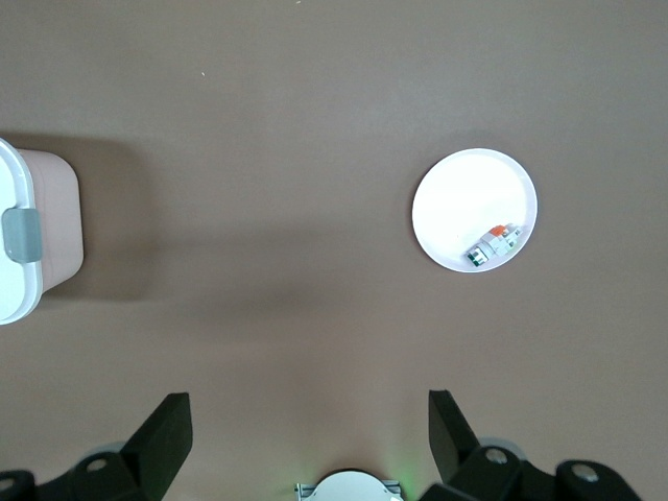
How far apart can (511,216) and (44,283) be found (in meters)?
0.67

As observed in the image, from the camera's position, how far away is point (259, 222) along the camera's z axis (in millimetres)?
623

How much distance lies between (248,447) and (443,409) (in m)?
0.68

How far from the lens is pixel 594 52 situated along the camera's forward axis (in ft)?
1.85

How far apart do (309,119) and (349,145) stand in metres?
0.07

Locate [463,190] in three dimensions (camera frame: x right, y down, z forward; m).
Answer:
(0.191, -0.092, 0.604)

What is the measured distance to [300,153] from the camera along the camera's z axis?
60.0 centimetres

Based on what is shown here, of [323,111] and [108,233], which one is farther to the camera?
[108,233]

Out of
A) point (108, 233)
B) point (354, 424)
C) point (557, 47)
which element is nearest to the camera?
point (557, 47)

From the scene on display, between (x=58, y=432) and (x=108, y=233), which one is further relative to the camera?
(x=58, y=432)

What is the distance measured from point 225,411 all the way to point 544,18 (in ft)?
2.56

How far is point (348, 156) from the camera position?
60.0 centimetres

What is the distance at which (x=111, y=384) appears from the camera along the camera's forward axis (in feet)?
2.25

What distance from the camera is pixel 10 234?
46.8 centimetres

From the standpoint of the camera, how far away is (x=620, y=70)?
56.8cm

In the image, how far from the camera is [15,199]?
1.523ft

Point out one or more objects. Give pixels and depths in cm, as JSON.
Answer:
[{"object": "plate", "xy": [460, 205], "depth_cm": 60.9}]

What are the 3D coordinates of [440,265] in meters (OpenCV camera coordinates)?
(0.164, 0.021, 0.633)
